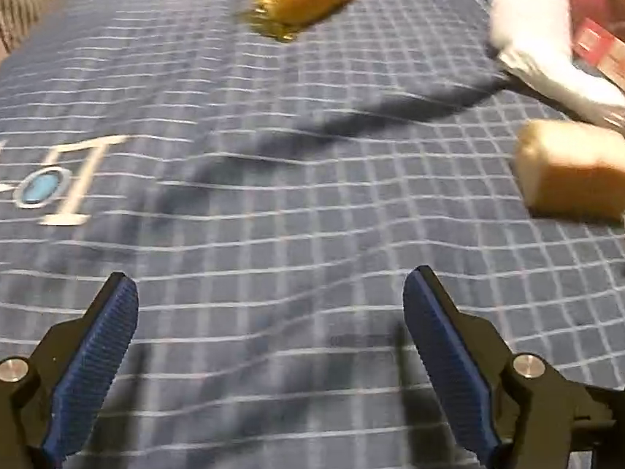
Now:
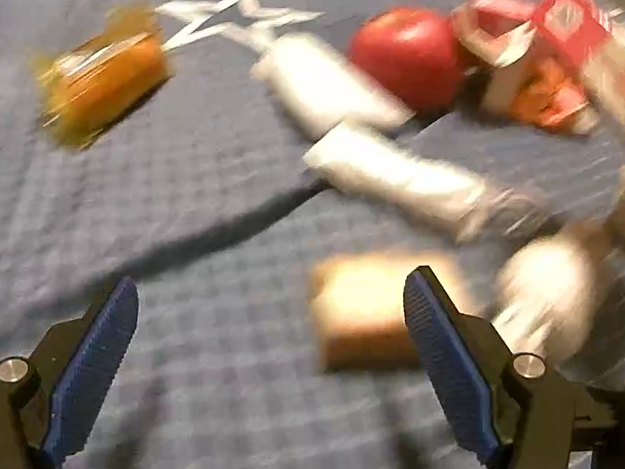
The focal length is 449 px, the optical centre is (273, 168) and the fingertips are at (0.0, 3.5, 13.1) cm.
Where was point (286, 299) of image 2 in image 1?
[496, 158]
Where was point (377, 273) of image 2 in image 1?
[580, 135]
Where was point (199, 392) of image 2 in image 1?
[428, 221]
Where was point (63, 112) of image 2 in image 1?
[274, 4]
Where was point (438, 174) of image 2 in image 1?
[603, 88]
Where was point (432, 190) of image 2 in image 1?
[599, 100]
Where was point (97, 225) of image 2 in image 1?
[315, 94]
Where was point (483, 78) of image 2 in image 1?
[624, 30]
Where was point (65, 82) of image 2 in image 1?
out of view
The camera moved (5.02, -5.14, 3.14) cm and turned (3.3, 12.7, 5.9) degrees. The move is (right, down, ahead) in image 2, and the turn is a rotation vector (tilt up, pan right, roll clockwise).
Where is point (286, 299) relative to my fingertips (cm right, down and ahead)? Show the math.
In image 1: (496, 158)
Lens distortion: large, but it mostly cancels out here
Without the rotation = (496, 158) rotated by (-3.3, -12.7, -5.9) degrees = (382, 167)
Disparity in y = 167 - 299 = -132 px
Pixels from centre = 167 - 168 = -1 px
Depth = (focal length * move down - pixels from centre * move ahead) / disparity = (449 * (-5.14) - (-1) * 3.14) / (-132) = (-2307.86 - (-3.14)) / (-132) = -2304.72 / (-132) = 17.5 cm
Right of the camera: about 0.5 cm
Down from the camera: about 5.3 cm
From the fingertips = (right, down, depth) - fingertips = (0.5, 5.3, 17.5) - (0.0, 3.5, 13.1) = (0.5, 1.8, 4.4) cm
Between the fingers? no
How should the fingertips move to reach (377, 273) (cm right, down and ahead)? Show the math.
In image 1: (580, 135)
Lens distortion: too large to triangulate
Depth: about 14.5 cm
Right of the camera: about 3.5 cm
Down from the camera: about 3.5 cm
From the fingertips = (right, down, depth) - fingertips = (3.5, 3.5, 14.5) - (0.0, 3.5, 13.1) = (3.5, 0.0, 1.4) cm
Between the fingers? maybe
